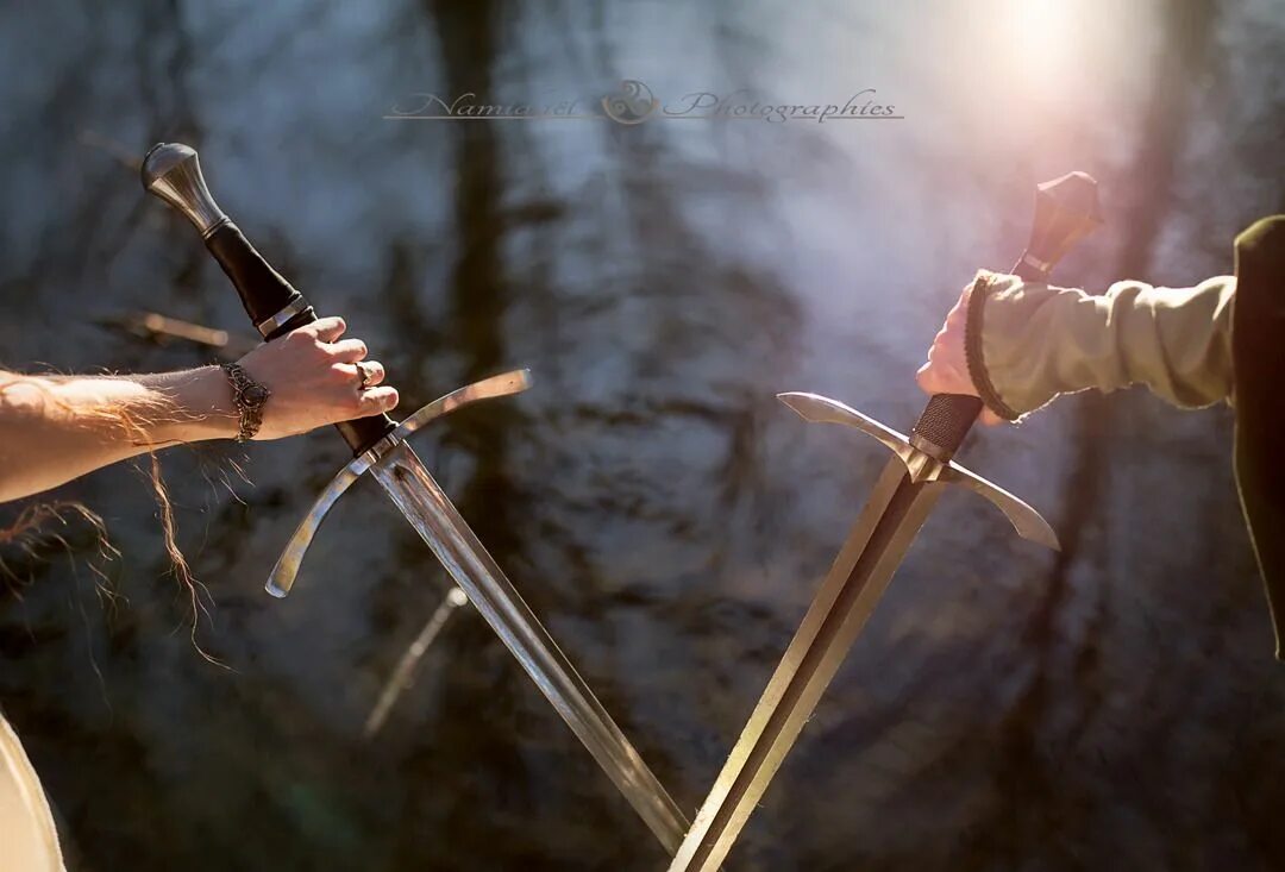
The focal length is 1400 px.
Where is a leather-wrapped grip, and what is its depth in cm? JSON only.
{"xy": [273, 301], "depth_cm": 92.0}
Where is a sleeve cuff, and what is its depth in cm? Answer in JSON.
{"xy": [977, 349], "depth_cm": 87.0}
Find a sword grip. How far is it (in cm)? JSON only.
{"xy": [243, 264], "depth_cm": 90.3}
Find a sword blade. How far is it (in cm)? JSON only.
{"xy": [528, 639], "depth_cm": 99.4}
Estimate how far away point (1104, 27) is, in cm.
131.0
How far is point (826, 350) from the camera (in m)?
1.350
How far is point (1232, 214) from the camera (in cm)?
131.7
